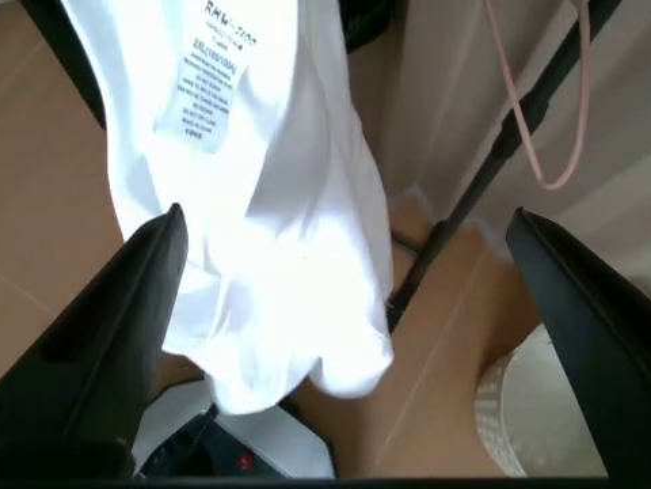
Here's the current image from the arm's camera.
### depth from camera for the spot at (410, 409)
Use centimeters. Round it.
114

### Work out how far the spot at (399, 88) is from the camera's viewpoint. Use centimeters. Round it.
83

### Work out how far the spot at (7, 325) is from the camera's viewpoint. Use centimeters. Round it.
118

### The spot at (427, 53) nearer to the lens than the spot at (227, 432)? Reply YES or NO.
YES.

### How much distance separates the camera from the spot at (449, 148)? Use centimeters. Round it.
100

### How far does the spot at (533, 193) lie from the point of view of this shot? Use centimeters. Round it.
98

